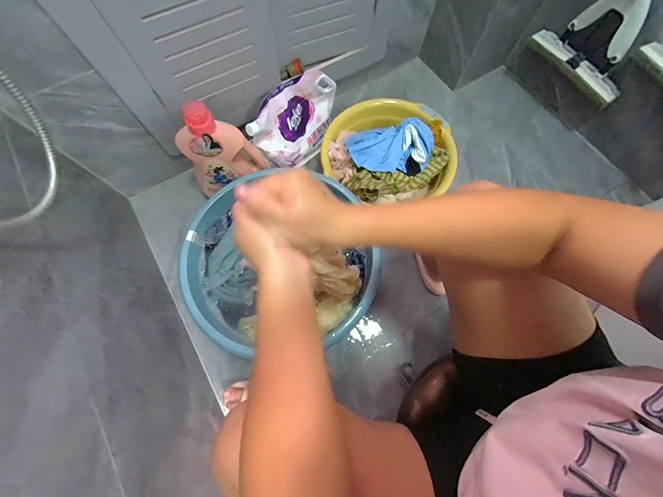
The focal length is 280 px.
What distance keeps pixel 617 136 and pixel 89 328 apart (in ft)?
4.741

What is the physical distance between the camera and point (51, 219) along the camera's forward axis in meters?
0.500

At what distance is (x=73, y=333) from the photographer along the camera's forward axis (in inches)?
16.19

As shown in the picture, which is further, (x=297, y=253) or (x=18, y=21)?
(x=18, y=21)

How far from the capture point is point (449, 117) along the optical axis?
1009mm

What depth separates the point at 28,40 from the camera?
1.607ft

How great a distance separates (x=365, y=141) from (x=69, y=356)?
0.704m

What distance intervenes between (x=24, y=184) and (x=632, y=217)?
83.2 centimetres

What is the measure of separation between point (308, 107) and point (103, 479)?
87.4 centimetres

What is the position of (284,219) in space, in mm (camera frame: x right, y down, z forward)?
(-47, -29, 280)

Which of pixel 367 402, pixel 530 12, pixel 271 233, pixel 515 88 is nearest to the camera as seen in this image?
pixel 271 233

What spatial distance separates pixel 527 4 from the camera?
0.836 m

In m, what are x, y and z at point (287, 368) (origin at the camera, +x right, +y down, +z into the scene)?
(-0.040, 0.109, 0.253)

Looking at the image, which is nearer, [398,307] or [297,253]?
[297,253]

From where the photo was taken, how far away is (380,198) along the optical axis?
0.753 meters

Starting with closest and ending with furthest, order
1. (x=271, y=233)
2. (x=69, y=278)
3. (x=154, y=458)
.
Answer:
1. (x=271, y=233)
2. (x=154, y=458)
3. (x=69, y=278)

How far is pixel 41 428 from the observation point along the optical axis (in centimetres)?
30.3

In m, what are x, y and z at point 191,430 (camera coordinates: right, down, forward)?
(-0.275, 0.359, 0.549)

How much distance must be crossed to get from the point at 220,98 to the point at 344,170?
0.411 meters

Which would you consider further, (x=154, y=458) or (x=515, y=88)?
(x=515, y=88)

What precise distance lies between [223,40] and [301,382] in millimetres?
775

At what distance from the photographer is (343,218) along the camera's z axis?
0.304 m

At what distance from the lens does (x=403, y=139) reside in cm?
72.1
